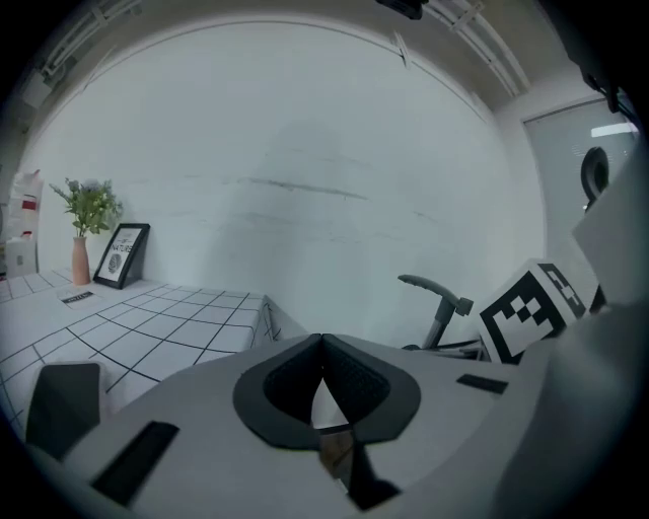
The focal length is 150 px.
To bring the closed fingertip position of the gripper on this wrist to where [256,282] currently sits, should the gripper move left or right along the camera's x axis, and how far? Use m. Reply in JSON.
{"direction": "left", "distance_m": 0.185}

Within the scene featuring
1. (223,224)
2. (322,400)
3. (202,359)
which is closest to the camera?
(202,359)

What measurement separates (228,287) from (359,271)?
1.218ft

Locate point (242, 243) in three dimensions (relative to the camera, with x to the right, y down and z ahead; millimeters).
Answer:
(-206, -44, 367)

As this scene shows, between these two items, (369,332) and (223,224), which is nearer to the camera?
(223,224)

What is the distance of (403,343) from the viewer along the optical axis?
0.524 meters

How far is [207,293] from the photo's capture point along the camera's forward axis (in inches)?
12.90

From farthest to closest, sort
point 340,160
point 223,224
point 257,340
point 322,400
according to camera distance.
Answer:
point 322,400
point 340,160
point 223,224
point 257,340

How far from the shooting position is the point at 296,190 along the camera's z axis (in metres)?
0.383

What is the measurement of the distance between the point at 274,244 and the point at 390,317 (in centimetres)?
45.1

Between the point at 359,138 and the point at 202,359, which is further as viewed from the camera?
the point at 359,138

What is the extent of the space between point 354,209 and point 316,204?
110 mm

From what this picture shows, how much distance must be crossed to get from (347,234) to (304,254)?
13.3 cm

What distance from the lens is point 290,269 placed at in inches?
15.79

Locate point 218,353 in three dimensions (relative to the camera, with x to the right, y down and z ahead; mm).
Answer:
(-128, 114, 150)

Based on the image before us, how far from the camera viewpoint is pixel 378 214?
441 mm

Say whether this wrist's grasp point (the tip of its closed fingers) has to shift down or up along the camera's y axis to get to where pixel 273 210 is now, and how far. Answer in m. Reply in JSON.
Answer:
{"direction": "up", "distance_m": 0.184}

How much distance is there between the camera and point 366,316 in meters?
0.469

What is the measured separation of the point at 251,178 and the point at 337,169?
236mm

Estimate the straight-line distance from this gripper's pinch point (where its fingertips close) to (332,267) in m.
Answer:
0.318

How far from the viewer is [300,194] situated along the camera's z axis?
38.6 cm

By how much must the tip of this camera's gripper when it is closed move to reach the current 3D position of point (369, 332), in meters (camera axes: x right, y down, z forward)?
(0.151, 0.193, 0.369)

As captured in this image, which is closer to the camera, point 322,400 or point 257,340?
point 257,340

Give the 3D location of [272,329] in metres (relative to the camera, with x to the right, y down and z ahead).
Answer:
(-0.144, 0.198, 0.404)

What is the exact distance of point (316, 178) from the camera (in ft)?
1.280

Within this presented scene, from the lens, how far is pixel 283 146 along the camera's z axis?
0.359 meters

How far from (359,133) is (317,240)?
1.239 ft
